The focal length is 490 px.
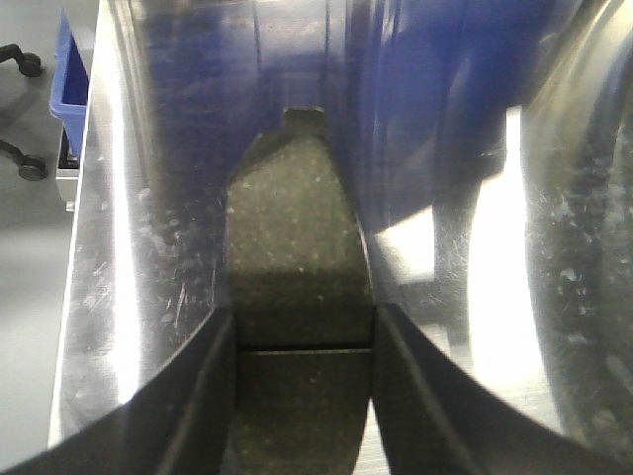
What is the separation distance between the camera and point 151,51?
41.4 cm

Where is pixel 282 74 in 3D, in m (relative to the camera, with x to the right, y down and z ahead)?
(-0.019, -0.121, 0.416)

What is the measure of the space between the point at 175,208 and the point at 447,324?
0.198 meters

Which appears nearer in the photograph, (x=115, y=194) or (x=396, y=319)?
(x=396, y=319)

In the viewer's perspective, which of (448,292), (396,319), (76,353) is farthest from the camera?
(448,292)

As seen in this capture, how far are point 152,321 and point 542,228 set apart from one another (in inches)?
11.02

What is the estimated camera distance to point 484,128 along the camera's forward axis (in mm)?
407

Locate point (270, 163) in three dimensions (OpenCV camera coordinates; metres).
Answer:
(-0.008, -0.012, 0.115)

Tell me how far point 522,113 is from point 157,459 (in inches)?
17.00

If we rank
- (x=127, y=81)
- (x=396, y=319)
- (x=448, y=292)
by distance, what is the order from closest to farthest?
(x=396, y=319) < (x=448, y=292) < (x=127, y=81)

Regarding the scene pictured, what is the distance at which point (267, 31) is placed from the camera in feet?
1.443

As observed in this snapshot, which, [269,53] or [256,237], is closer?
[256,237]

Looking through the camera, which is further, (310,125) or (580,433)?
(580,433)

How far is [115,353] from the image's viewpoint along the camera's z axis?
28.6 centimetres

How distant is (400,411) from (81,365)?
243mm

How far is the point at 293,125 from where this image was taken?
12.1 cm

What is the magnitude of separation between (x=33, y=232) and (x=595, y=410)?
4.056 ft

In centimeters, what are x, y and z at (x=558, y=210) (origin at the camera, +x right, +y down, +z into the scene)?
(19.2, -0.5, 37.1)

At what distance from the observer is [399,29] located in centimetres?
46.0

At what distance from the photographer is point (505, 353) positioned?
0.308m

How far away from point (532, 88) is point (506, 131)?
0.064 metres

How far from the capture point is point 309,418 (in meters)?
0.120

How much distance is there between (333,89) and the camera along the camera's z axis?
16.21 inches
